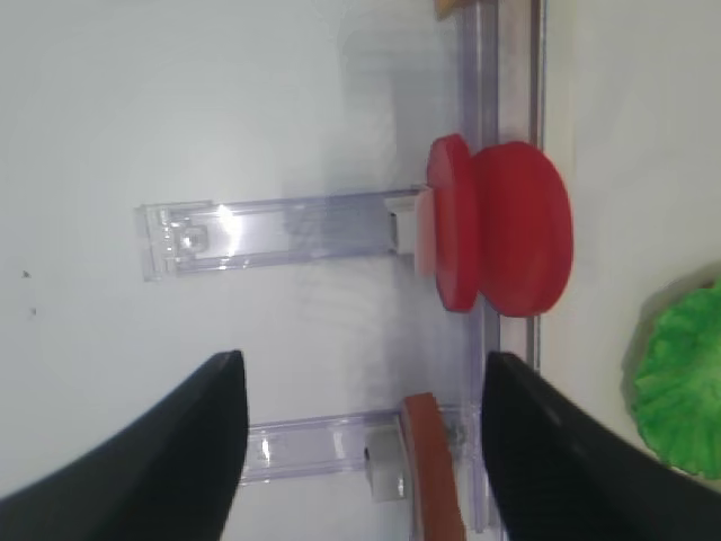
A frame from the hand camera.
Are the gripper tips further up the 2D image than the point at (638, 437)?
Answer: Yes.
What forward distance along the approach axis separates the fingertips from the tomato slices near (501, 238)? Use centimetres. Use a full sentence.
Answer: Measured along the approach axis, the fingertips are short of the tomato slices near (501, 238) by 11.4 centimetres.
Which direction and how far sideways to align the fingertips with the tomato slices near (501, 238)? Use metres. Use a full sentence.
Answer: The lateral shift required before the jaws line up with the tomato slices near (501, 238) is 0.059 metres right.
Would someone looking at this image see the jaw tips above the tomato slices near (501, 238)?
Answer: No.
